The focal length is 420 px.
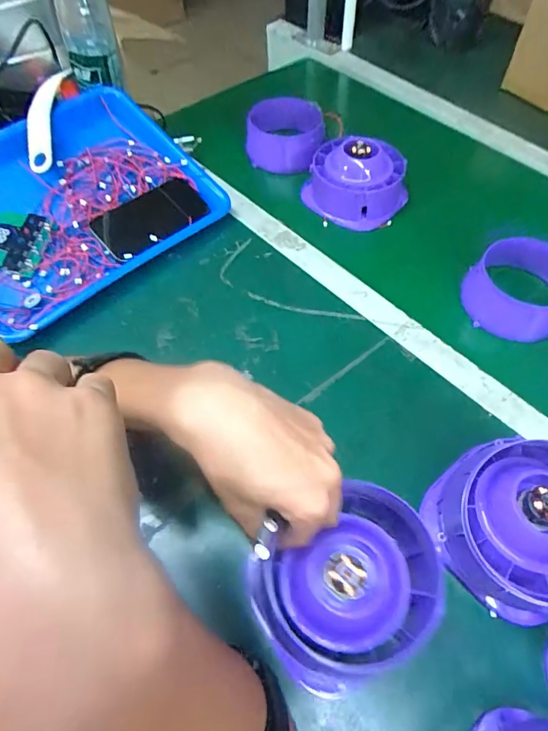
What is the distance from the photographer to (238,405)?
0.23 metres

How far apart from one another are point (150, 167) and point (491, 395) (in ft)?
1.73

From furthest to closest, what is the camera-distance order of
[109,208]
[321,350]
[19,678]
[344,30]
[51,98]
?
[344,30], [51,98], [109,208], [321,350], [19,678]

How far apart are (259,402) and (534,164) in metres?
0.71

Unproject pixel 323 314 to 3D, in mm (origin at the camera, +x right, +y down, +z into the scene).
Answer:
(61, -59, 502)

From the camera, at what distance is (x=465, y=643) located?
30.3 cm

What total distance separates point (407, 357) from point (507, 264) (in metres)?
0.20

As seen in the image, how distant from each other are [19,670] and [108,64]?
0.71m

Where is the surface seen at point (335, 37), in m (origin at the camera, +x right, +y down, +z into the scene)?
(0.128, -0.648, 0.895)

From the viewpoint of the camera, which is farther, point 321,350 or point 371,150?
point 371,150

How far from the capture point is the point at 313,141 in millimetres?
669

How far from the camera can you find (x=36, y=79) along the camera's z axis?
0.65 metres

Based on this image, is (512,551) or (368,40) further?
(368,40)

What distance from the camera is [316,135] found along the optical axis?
2.194 ft

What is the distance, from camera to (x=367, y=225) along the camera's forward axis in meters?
0.61

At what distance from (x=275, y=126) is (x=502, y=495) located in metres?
0.62

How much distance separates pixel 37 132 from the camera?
625mm

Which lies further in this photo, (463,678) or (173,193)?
(173,193)

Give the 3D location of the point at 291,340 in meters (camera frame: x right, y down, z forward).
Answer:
(0.022, -0.027, 0.485)

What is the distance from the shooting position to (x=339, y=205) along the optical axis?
599 mm

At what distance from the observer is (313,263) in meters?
0.55

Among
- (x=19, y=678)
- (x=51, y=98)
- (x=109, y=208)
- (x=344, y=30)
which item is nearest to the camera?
(x=19, y=678)

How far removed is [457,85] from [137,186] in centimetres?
70.5
